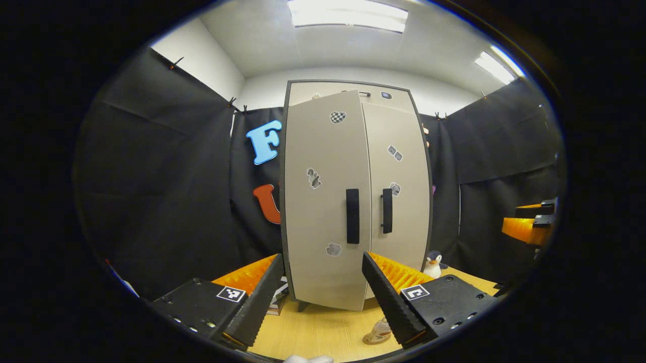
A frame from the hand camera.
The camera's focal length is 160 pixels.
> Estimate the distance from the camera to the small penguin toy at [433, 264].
around 21.9 in
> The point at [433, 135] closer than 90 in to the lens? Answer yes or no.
yes
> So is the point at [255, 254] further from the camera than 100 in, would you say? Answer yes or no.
no
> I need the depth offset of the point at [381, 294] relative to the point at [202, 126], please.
around -22.2 in
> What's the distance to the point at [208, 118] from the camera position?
around 27.2 in
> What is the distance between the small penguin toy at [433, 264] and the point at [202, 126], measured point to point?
around 56.7 in
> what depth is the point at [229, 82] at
around 43.3 in
